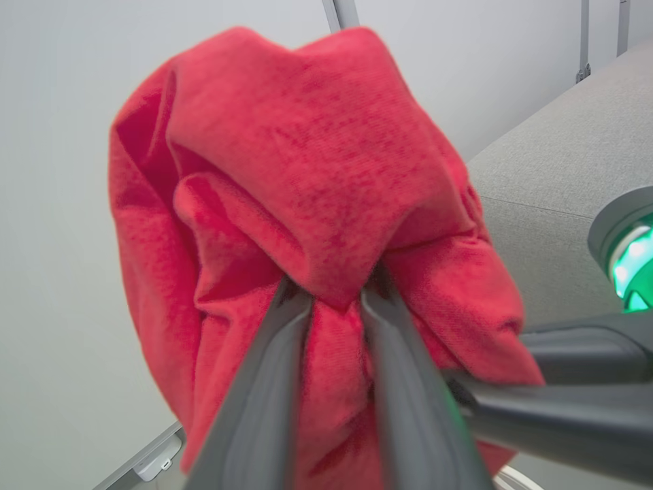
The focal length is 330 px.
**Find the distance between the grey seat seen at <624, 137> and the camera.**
~0.430 m.

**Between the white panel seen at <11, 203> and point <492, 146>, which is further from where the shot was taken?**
Point <492, 146>.

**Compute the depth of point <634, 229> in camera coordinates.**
~0.104 m.

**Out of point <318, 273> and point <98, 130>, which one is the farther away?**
Point <98, 130>.

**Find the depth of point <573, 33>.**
~1.120 m.

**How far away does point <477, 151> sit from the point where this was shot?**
~1.010 m.

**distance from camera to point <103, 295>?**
~0.549 m.

